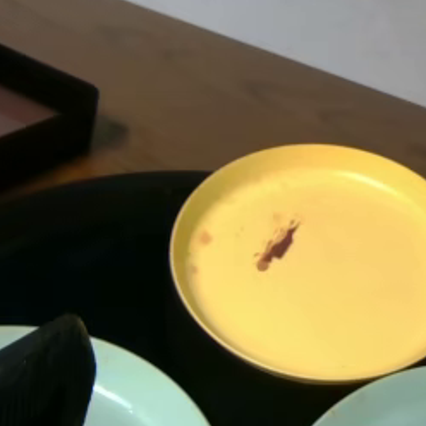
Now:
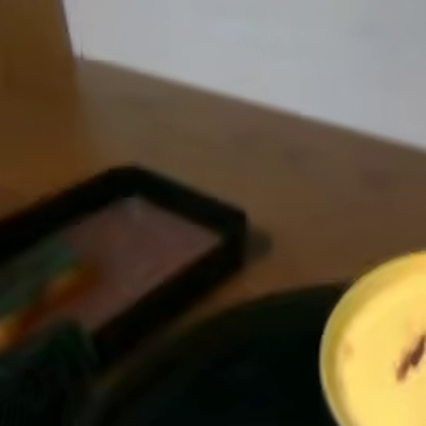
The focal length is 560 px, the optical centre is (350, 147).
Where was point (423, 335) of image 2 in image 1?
[292, 228]
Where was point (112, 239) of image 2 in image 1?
out of view
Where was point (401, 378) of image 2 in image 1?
[262, 269]
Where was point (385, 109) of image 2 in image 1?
[274, 17]
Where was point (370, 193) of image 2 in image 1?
[248, 98]
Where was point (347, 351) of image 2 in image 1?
[204, 237]
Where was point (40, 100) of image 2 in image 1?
out of view
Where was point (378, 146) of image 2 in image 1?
[262, 58]
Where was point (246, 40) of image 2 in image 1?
out of view
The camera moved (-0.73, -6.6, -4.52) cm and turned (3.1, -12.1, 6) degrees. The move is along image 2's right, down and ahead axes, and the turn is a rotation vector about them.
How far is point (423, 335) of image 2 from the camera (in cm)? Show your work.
Match in image 1: (292, 228)
Lens distortion: small
With the camera's turn undone = (292, 228) rotated by (-3.1, 12.1, -6) degrees = (421, 259)
Shift in y = 259 - 335 = -76 px
Pixels from centre = 259 - 147 = 112 px
Depth = (focal length * move down - pixels from centre * move ahead) / shift = (560 * (-6.6) - 112 * (-4.52)) / (-76) = (-3696 - (-506.24)) / (-76) = -3189.76 / (-76) = 42.0 cm
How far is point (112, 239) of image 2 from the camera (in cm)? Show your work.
Match in image 1: out of view, so can't triangulate
Estimated depth ~ 53.3 cm
